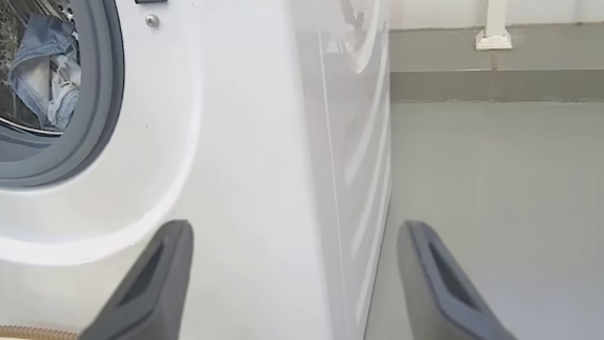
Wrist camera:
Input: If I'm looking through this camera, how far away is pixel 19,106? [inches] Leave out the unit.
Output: 21.0
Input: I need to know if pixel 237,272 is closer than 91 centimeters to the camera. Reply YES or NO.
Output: YES
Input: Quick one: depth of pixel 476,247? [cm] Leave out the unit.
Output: 69.1
